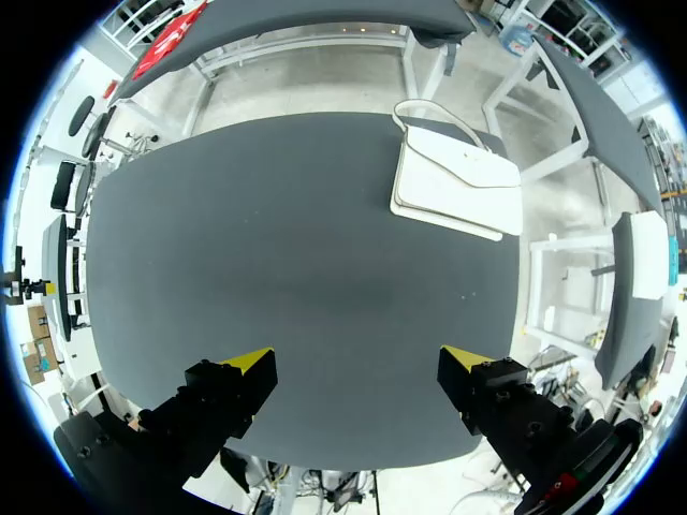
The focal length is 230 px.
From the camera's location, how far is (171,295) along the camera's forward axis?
1.068ft

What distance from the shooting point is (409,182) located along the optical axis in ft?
0.87

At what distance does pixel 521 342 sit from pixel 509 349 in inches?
43.86

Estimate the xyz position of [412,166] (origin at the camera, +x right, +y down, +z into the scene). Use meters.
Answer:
(0.073, -0.128, 0.267)

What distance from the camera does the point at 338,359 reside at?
326 millimetres

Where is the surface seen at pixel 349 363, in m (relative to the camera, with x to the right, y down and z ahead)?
(-0.010, 0.149, 0.326)

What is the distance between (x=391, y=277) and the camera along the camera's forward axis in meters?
0.33

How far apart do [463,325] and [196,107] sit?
6.311 feet

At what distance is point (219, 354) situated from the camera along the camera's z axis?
32.6cm

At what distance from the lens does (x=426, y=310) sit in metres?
0.33

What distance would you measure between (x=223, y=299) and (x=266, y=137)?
0.938 feet

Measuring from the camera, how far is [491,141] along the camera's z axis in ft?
1.08

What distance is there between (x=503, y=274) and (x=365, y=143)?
0.32 metres

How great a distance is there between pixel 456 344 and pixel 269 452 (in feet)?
1.39

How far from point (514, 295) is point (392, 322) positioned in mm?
228

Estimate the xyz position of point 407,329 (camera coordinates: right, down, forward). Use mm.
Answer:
(77, 96, 327)

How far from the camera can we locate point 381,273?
1.075 feet

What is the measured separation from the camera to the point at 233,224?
12.88 inches
